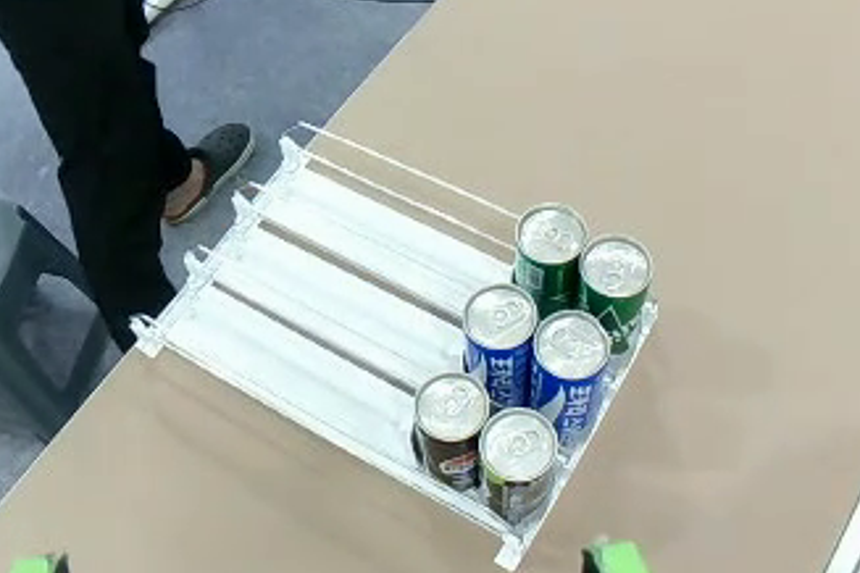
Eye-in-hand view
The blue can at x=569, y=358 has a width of 5.0 cm.
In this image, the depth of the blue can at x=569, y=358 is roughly 61.5 cm.
